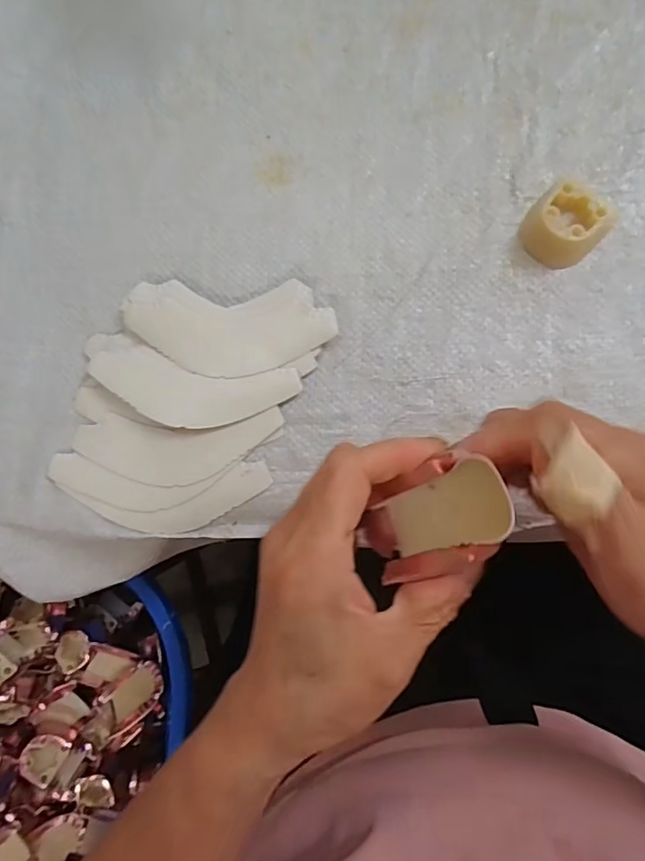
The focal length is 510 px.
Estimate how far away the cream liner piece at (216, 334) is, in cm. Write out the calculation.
Edges: (125, 327), (337, 324)
Actual size: about 11.9 cm
Size in pixels = sqrt((337 - 125)^2 + (327 - 324)^2) = 212 px
Depth = focal length * actual size / size in pixels = 510 * 11.9 / 212 = 28.6 cm
